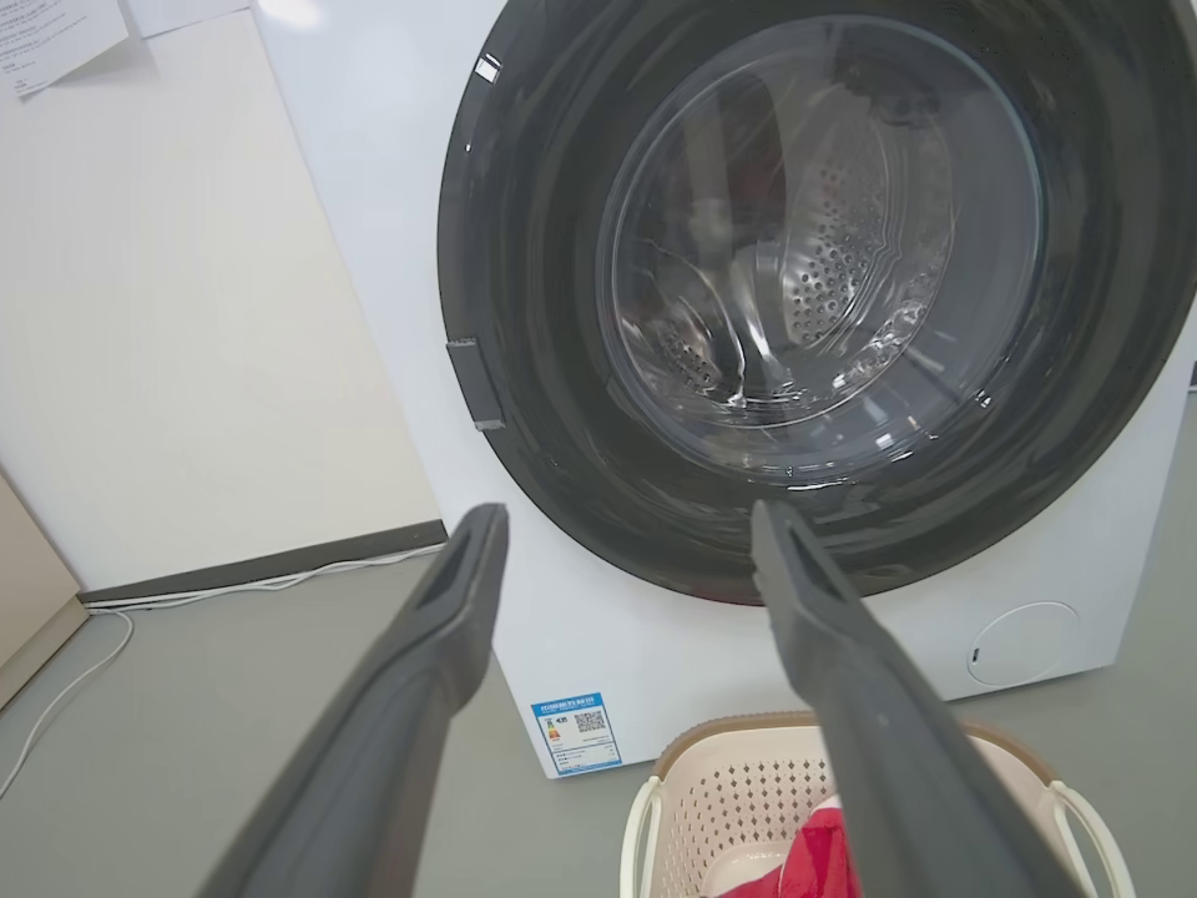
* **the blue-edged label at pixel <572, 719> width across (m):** 0.07
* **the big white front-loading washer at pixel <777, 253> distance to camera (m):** 0.43
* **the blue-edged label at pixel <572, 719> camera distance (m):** 0.59
